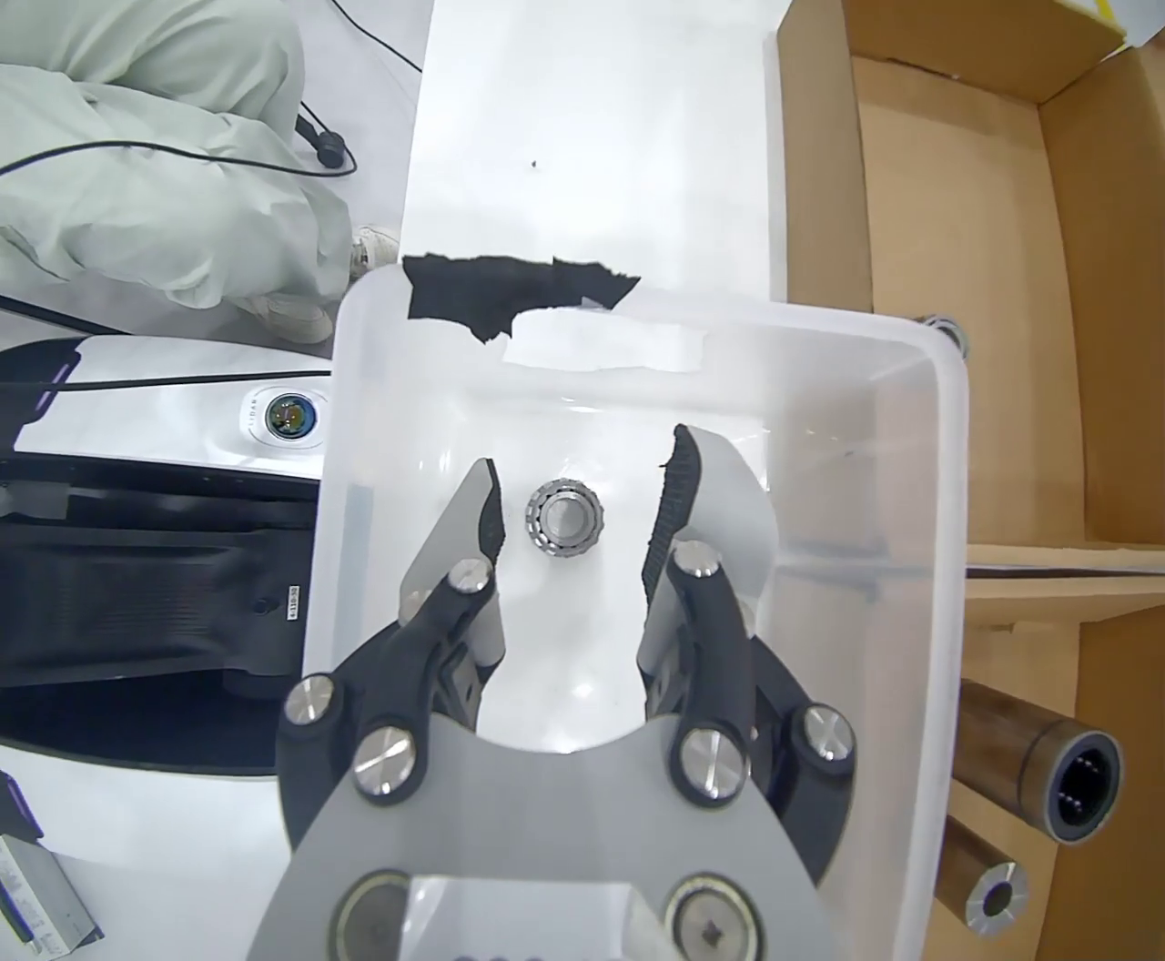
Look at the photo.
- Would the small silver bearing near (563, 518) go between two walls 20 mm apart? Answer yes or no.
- No.
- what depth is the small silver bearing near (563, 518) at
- Somewhere near 208 mm.
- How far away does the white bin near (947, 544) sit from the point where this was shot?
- Its depth is about 130 mm.
